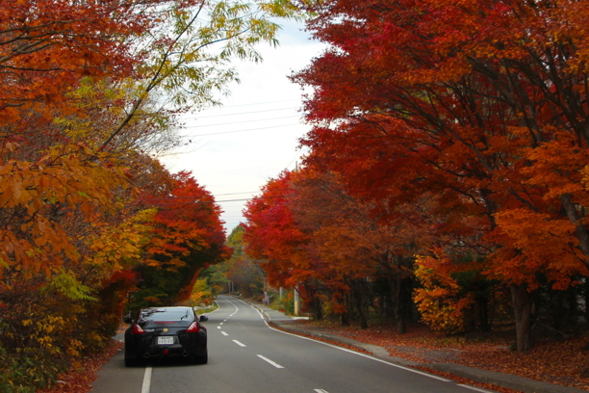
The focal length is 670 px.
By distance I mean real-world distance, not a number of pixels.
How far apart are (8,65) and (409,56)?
24.1 ft

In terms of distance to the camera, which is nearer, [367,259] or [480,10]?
[480,10]

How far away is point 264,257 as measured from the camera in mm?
48228

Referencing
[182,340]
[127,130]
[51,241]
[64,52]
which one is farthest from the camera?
[182,340]

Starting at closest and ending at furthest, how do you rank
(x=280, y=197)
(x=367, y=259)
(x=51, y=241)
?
1. (x=51, y=241)
2. (x=367, y=259)
3. (x=280, y=197)

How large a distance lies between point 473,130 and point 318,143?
11.0 feet

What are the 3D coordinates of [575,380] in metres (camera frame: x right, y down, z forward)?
(4.76, 3.11, 11.64)

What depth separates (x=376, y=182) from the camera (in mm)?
14823

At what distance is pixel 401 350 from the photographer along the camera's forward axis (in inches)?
786

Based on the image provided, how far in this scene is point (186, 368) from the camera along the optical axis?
15214 millimetres

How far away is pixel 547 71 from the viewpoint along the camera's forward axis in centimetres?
1263

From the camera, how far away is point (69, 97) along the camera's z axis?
7372 mm

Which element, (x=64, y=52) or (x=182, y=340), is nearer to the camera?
(x=64, y=52)

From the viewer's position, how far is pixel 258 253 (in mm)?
46446

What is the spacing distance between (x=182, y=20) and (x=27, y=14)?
252 centimetres

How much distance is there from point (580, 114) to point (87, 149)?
9.40 metres

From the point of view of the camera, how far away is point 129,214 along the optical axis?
19.4 m

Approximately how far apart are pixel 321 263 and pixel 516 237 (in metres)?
20.3

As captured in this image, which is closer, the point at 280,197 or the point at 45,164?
the point at 45,164

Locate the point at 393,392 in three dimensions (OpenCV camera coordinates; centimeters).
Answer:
(159, 315, 1107)

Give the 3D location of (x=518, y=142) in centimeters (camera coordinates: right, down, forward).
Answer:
(417, -102, 1253)

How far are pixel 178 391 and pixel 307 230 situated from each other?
22.1 m

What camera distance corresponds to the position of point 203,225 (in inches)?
1645
